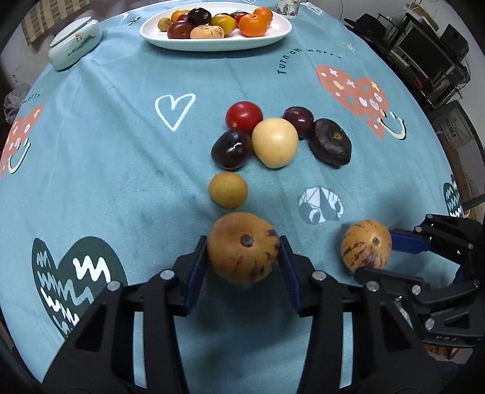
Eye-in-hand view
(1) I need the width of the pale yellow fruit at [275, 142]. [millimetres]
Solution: Around 36 mm.
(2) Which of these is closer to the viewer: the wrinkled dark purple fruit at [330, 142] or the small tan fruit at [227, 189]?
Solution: The small tan fruit.
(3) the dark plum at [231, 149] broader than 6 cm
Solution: Nope.
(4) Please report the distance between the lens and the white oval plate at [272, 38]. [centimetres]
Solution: Around 18 cm.
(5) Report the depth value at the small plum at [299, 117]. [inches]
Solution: Around 6 in.
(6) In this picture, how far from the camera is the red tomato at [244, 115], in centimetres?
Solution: Around 14 cm.
